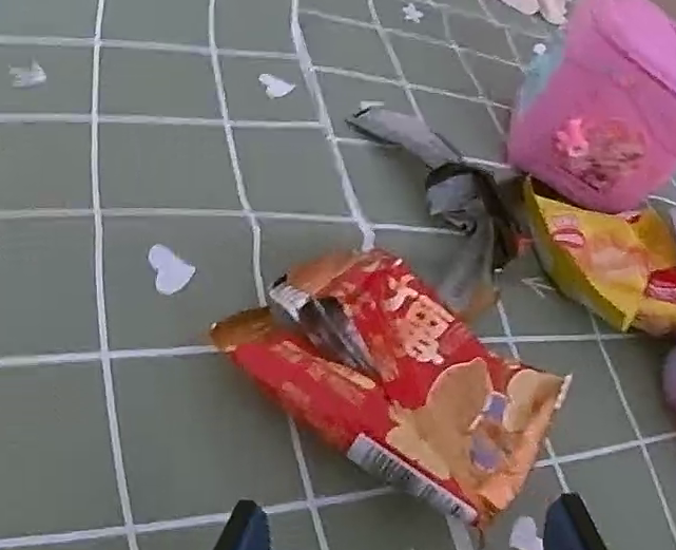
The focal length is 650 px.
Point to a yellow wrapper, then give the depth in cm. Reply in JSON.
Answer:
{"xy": [609, 266], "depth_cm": 27.4}

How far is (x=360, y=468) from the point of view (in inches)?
7.67

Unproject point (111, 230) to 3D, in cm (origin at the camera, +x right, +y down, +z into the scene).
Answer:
(-7.7, -1.6, 21.0)

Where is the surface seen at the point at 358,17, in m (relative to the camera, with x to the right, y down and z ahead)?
(0.009, -0.148, 0.352)

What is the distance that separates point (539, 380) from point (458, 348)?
2.8 cm

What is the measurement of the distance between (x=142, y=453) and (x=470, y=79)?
0.280 metres

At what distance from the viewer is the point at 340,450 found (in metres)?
0.196

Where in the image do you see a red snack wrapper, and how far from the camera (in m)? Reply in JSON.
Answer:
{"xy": [399, 382], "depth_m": 0.187}

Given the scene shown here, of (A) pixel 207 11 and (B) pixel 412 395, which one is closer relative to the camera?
(B) pixel 412 395

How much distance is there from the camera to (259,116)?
270 millimetres

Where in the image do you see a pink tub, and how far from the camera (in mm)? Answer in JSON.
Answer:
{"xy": [620, 112], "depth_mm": 268}

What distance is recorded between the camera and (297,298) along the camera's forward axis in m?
0.195

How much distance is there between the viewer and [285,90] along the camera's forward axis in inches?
11.29

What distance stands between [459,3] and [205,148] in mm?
255

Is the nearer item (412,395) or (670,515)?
(412,395)

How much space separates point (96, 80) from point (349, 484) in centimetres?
18.7

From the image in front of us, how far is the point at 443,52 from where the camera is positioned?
36.5 cm

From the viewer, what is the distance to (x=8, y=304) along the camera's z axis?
182 millimetres

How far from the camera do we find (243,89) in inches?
10.91

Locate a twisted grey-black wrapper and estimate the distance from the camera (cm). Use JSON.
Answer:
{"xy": [462, 203], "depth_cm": 26.6}

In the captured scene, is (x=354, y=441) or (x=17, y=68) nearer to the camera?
(x=354, y=441)
